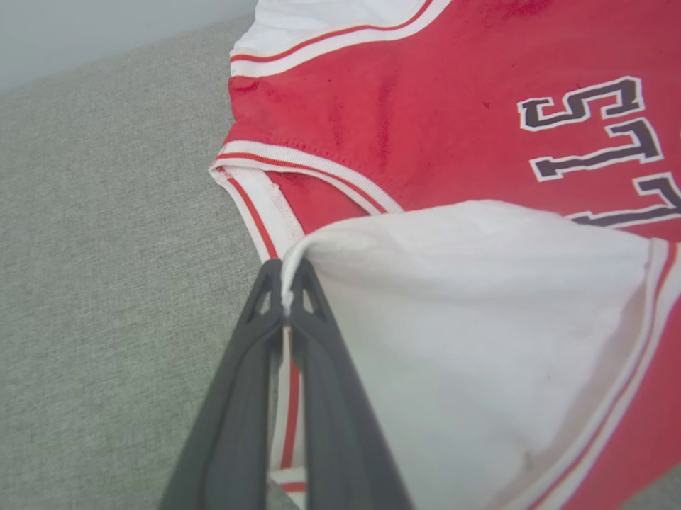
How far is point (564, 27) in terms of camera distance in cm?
22.0

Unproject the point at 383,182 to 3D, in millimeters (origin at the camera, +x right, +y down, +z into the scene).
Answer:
(21, -36, 172)

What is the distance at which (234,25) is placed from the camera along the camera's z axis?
10.14 inches

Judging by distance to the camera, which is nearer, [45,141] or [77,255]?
[77,255]

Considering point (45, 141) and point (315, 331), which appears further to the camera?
point (45, 141)

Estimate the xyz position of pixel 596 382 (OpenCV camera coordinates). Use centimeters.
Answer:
(9.0, 4.5, 13.2)

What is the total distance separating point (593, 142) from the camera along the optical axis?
0.591 ft

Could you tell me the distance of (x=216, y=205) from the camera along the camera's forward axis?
17.5 cm

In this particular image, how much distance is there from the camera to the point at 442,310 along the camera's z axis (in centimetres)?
13.7

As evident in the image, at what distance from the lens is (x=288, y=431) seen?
128mm

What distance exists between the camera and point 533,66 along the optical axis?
20.5 cm

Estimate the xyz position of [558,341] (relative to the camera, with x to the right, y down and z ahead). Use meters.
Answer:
(0.080, 0.032, 0.137)

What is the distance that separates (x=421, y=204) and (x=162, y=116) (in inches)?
6.70

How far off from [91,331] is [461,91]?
22.8cm

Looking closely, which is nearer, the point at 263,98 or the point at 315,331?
the point at 315,331

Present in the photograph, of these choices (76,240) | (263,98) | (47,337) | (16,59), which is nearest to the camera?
(47,337)

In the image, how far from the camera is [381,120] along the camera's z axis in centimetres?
18.9

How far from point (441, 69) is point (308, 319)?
18.9 cm

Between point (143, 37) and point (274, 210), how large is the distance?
36.7 cm

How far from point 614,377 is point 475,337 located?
0.048 m

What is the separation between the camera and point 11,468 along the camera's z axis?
4.94 inches

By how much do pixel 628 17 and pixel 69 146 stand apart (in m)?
0.368

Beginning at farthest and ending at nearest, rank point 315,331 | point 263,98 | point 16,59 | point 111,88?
point 16,59 → point 111,88 → point 263,98 → point 315,331
